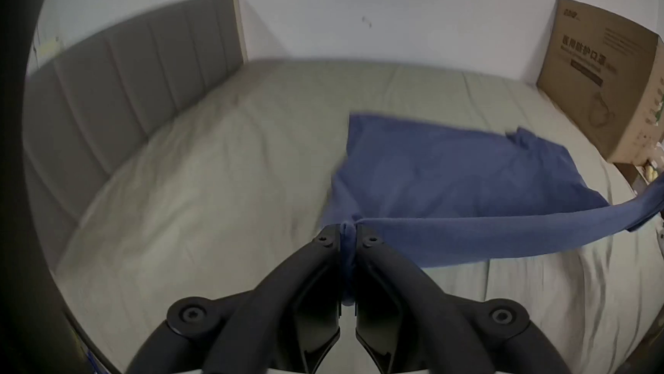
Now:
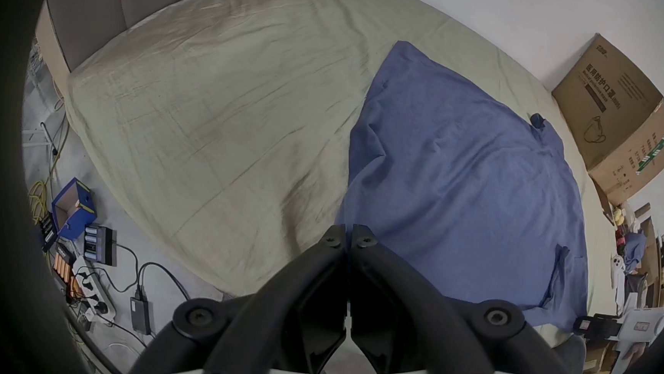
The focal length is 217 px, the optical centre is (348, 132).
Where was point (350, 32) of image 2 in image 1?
[265, 181]
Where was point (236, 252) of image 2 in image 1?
out of view
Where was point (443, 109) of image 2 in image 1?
hidden
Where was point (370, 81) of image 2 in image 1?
hidden
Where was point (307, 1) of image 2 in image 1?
[221, 142]
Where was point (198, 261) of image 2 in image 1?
out of view
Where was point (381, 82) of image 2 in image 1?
hidden
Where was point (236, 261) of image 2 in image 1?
out of view
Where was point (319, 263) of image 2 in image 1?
on the gripper
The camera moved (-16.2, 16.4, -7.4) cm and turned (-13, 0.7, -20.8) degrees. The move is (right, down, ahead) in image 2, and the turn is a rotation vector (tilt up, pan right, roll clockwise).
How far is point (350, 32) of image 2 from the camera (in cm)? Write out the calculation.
In image 1: (265, 181)
Lens distortion: too large to triangulate
Estimated depth ≈ 44.1 cm
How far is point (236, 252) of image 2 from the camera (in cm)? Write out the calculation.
In image 1: out of view, so can't triangulate
Estimated depth ≈ 15.3 cm
